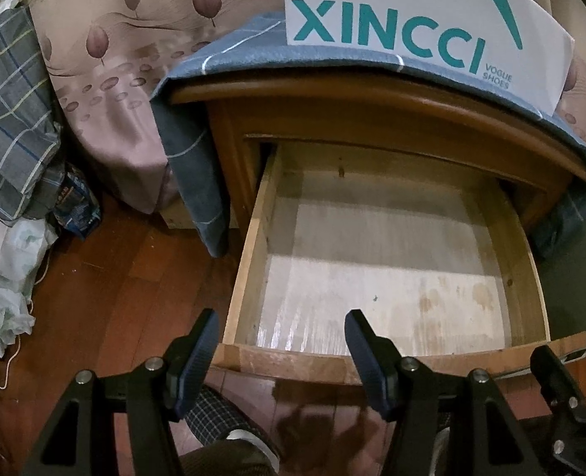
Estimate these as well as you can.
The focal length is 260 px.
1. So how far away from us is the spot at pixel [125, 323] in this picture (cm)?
51.8 centimetres.
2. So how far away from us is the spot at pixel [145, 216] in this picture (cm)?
72.6 centimetres.
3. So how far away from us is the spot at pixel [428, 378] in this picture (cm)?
6.4 centimetres.
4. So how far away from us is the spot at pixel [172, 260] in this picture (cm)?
62.8 centimetres.
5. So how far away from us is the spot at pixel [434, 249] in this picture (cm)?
32.2 centimetres.
